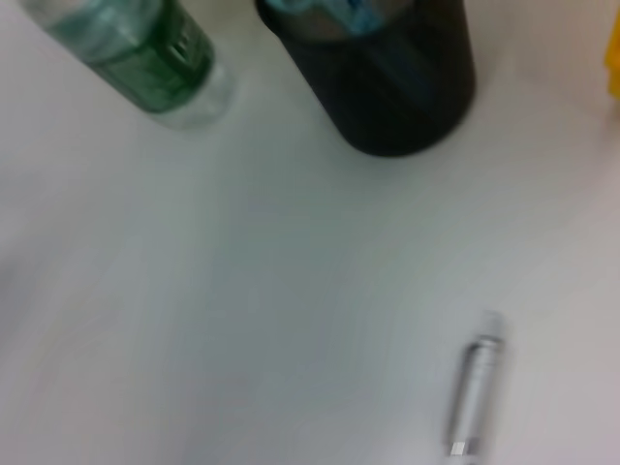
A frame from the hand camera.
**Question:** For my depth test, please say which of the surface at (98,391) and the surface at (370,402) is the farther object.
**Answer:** the surface at (98,391)

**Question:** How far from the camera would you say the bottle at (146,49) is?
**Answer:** approximately 0.286 m

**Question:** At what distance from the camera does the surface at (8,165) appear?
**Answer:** approximately 0.405 m

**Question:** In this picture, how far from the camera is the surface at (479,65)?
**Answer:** approximately 0.299 m

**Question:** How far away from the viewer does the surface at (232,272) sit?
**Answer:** approximately 0.311 m

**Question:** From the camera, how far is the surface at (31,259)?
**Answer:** approximately 0.366 m

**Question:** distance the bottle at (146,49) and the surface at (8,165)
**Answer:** approximately 0.180 m

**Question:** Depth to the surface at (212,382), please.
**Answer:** approximately 0.295 m

